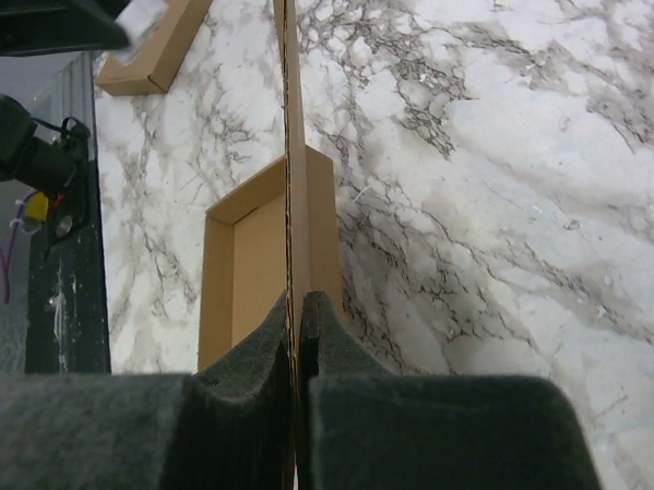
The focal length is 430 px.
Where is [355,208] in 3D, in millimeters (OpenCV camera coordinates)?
(24, -30, 361)

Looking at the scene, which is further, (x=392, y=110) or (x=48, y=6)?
(x=392, y=110)

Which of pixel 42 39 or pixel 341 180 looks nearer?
pixel 42 39

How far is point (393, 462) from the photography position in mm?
30

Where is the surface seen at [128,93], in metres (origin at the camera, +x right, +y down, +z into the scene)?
(-0.284, -0.216, 0.606)

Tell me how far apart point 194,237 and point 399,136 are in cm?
22.6

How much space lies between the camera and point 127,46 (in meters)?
0.264

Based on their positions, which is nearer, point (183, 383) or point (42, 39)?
point (183, 383)

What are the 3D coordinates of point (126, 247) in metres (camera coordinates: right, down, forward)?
(-0.229, 0.002, 0.486)

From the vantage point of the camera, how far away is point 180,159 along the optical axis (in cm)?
49.9

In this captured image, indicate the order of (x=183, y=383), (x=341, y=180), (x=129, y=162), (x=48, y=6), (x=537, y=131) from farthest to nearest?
(x=129, y=162), (x=341, y=180), (x=537, y=131), (x=48, y=6), (x=183, y=383)

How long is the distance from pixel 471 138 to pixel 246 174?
0.724 ft

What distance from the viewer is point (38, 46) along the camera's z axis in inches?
10.47

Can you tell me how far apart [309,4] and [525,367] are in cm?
44.7

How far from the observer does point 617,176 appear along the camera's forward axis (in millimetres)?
277

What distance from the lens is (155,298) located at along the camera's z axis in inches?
17.06

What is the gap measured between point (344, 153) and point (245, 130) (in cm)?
13.5

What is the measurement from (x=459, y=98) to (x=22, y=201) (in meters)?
0.635

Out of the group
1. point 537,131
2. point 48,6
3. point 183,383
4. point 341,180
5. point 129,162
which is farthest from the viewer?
point 129,162

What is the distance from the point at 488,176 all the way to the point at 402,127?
0.091m

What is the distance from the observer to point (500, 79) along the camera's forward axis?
1.125 ft

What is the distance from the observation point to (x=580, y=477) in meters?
0.030

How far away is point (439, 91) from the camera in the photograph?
36.6 cm
